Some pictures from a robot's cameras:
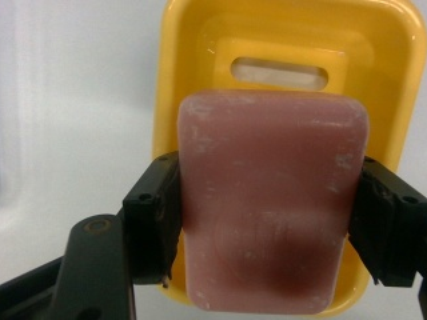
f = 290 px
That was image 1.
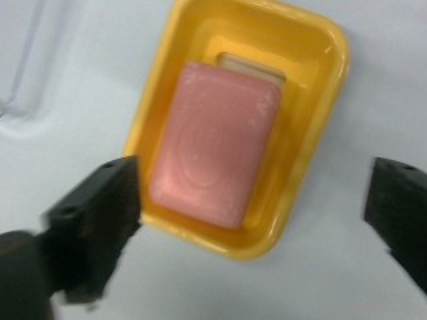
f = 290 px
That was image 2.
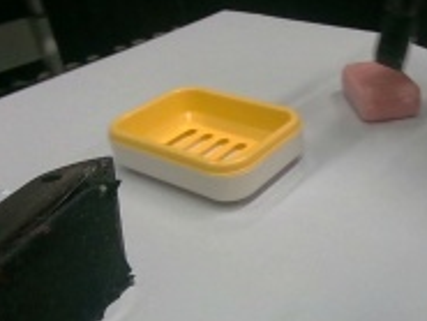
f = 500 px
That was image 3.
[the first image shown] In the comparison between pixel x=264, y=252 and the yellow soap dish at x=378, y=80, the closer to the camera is pixel x=264, y=252.
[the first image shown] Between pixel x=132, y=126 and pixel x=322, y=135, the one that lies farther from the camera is pixel x=132, y=126.
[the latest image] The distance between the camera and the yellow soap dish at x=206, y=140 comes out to 415 mm.
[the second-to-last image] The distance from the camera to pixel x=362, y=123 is 169 mm.
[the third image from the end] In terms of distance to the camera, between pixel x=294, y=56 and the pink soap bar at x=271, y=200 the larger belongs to pixel x=294, y=56.
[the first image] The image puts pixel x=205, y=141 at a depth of 70 mm.
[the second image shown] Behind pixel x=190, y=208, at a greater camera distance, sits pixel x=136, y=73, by 43 mm.
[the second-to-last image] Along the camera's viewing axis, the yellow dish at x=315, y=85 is 150 mm out.
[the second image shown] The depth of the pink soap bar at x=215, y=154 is 142 mm.
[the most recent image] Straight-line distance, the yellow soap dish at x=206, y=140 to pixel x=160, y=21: 1898 mm.
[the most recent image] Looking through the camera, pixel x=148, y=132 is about 419 mm away.
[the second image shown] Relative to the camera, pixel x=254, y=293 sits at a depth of 186 mm.
